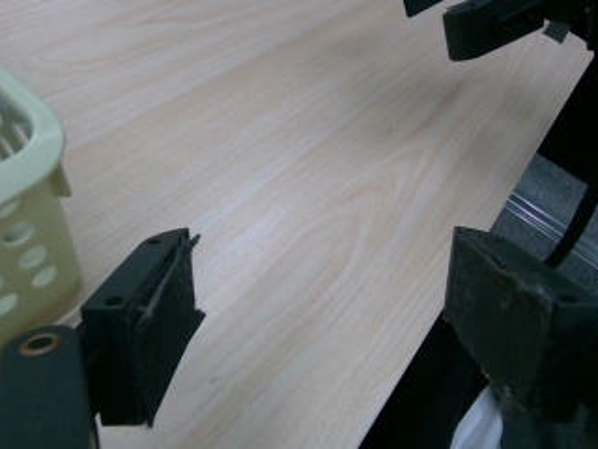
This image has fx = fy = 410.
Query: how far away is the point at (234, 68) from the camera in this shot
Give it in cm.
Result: 27.0
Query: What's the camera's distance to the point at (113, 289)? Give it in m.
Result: 0.070
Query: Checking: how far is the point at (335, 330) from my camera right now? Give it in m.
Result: 0.182
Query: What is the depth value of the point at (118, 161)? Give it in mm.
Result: 204
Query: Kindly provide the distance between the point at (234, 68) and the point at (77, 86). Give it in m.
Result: 0.097
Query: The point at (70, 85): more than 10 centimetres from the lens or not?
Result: yes
